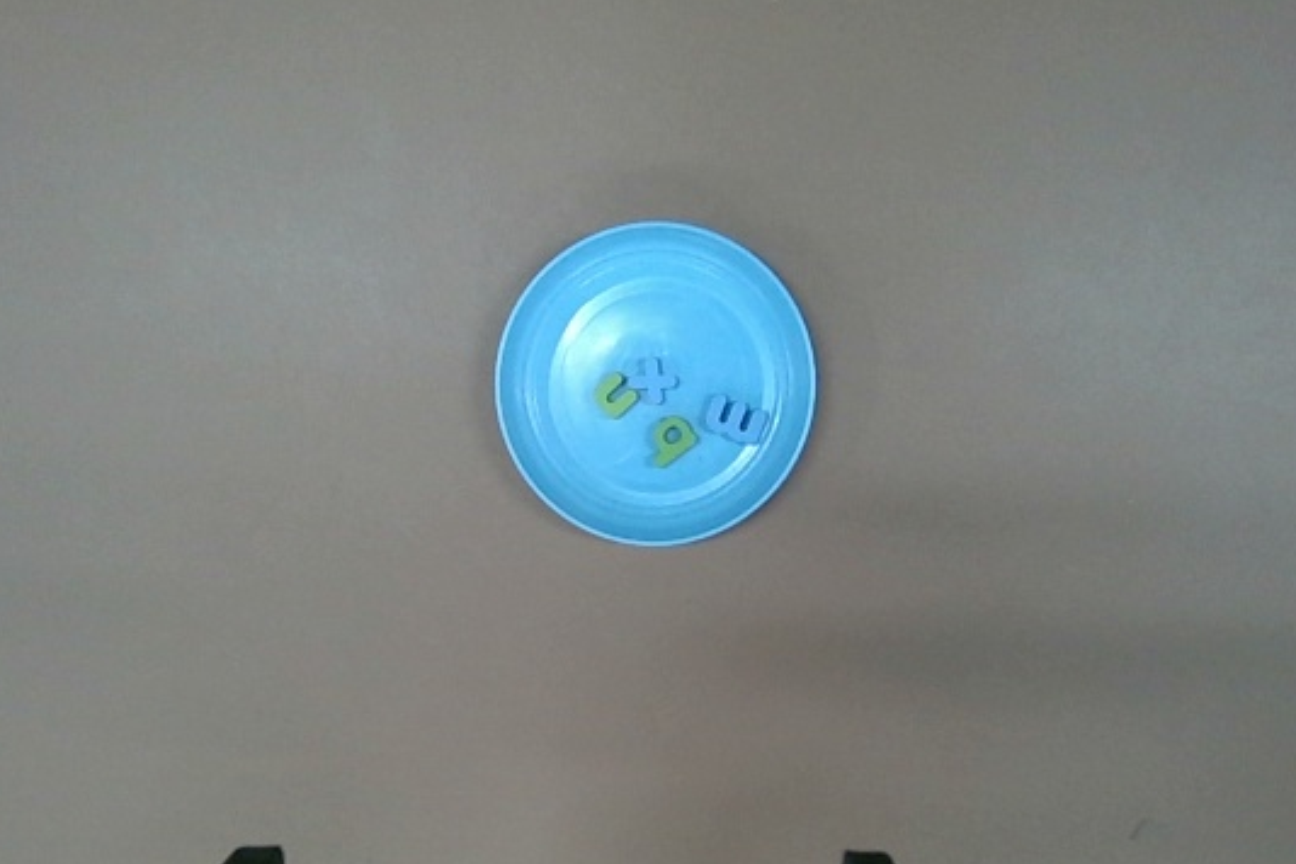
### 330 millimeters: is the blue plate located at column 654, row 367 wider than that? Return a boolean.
False

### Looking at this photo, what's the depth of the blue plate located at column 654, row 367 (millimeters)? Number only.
604

